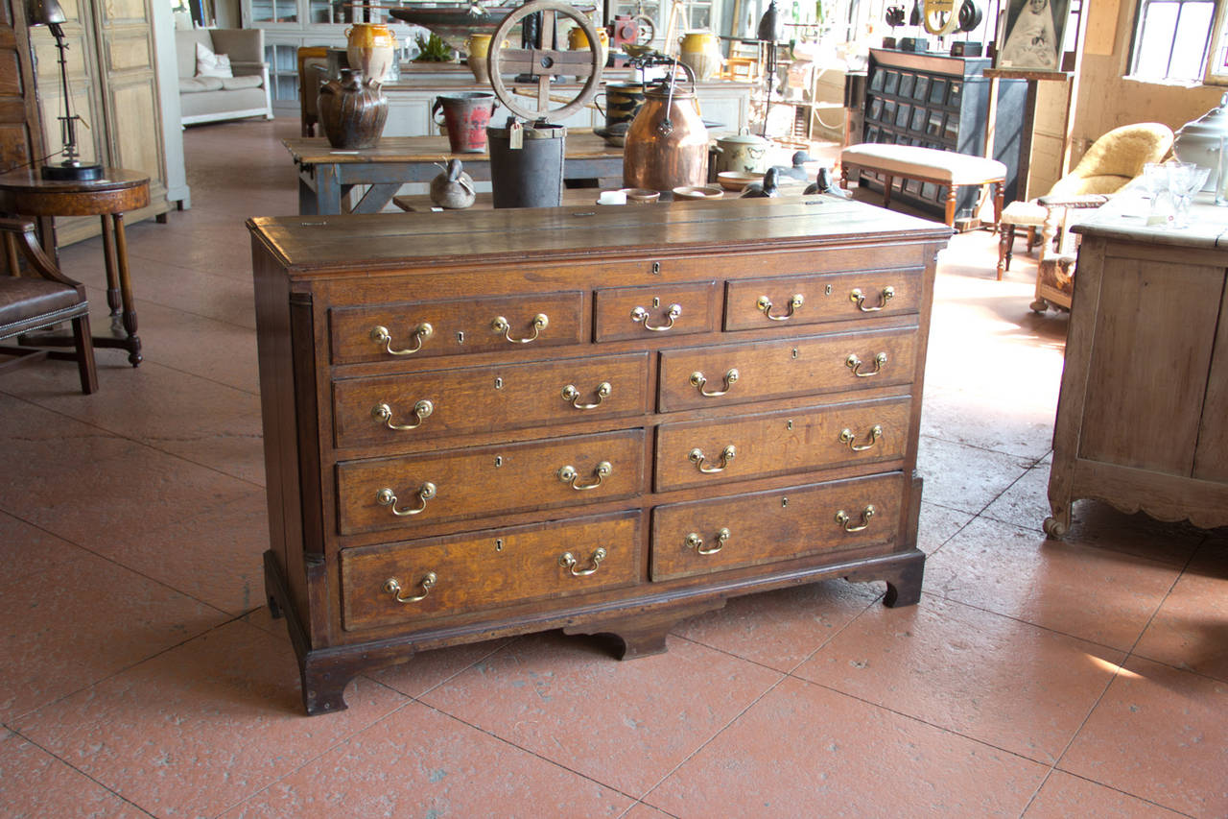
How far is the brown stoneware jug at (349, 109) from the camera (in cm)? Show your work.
Edge pixels: (351, 69), (351, 150)
Real span ≈ 29.4 cm
Span in pixels = 150 − 69 = 81 px
Focal length ≈ 1130 px
Distance from the camera = focal length × real span ÷ span in pixels = 1130 × 29.4 ÷ 81 = 410.1 cm
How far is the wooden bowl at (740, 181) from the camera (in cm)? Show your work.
Edge pixels: (717, 180), (762, 180)
Real span ≈ 12.9 cm
Span in pixels = 762 − 717 = 45 px
Distance from the camera = focal length × real span ÷ span in pixels = 1130 × 12.9 ÷ 45 = 323.9 cm
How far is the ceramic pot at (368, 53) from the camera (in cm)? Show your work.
Edge pixels: (373, 23), (373, 81)
Real span ≈ 20.6 cm
Span in pixels = 81 − 23 = 58 px
Distance from the camera = focal length × real span ÷ span in pixels = 1130 × 20.6 ÷ 58 = 401.3 cm
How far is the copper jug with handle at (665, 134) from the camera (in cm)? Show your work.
Edge pixels: (668, 78), (668, 191)
Real span ≈ 29.3 cm
Span in pixels = 191 − 78 = 113 px
Distance from the camera = focal length × real span ÷ span in pixels = 1130 × 29.3 ÷ 113 = 293.0 cm
